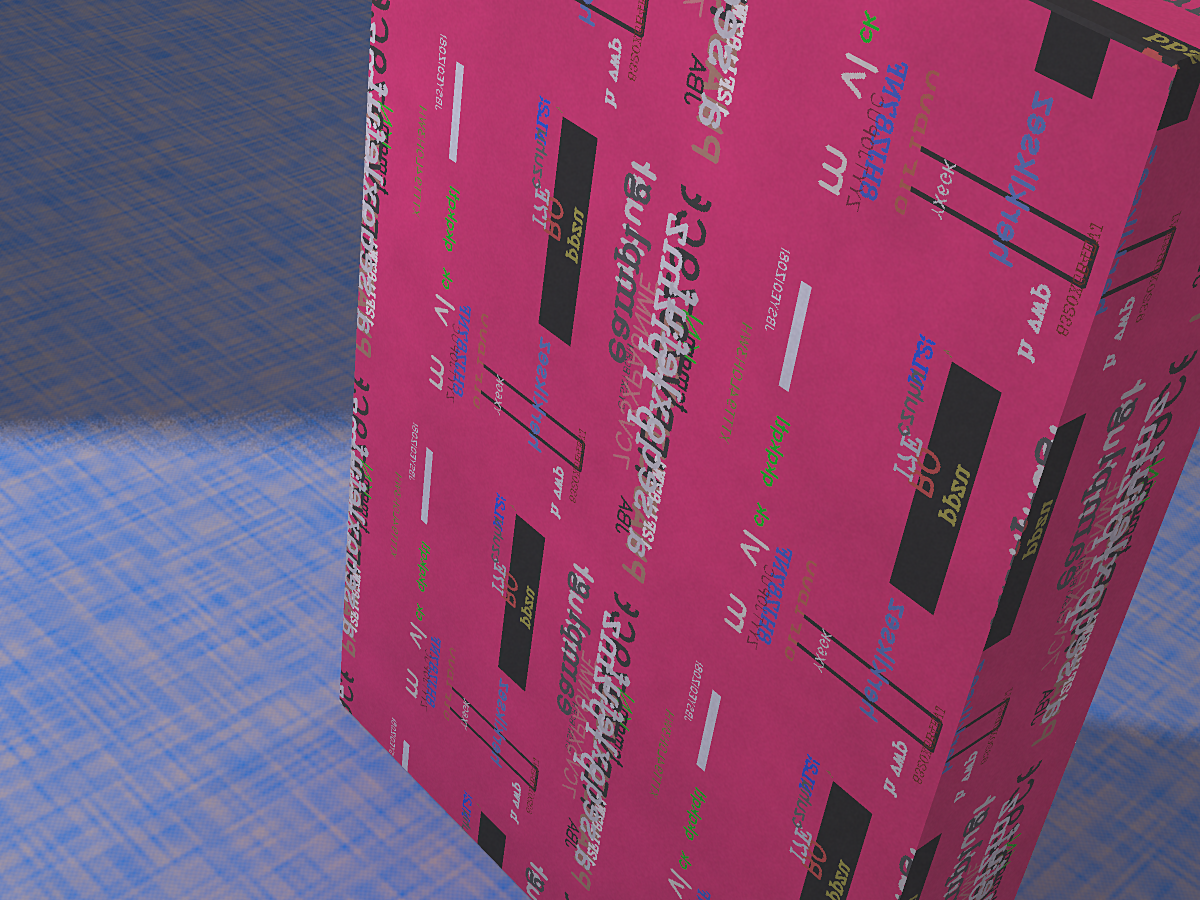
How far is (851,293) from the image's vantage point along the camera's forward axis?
316 millimetres

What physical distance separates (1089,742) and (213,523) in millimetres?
289

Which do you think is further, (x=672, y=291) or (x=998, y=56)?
(x=672, y=291)

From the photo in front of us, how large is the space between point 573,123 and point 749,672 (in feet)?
0.390

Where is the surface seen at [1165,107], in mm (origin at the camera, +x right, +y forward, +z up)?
(82, 257, 49)

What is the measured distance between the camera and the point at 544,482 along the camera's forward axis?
408 mm

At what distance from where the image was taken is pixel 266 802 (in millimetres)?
494

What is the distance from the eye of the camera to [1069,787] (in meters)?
0.536

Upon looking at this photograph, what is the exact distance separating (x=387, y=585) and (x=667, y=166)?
7.11 inches

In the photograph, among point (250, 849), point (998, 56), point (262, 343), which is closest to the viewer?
point (998, 56)

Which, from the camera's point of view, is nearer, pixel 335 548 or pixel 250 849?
pixel 250 849

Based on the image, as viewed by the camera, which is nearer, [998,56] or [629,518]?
[998,56]

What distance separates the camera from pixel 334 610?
22.05 inches

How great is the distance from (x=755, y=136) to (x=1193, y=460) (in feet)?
1.380

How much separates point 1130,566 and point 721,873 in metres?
0.120

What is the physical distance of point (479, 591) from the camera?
17.55 inches

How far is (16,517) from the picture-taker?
57.7 cm

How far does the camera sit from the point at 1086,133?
0.268 metres

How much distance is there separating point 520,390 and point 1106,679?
0.874 feet

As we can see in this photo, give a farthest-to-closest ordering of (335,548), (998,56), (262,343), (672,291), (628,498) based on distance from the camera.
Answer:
(262,343)
(335,548)
(628,498)
(672,291)
(998,56)

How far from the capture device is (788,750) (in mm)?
372

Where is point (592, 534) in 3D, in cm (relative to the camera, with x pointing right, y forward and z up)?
(-0.2, 40.1, -1.9)

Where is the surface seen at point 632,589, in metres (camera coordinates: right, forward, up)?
(0.007, 0.396, -0.031)
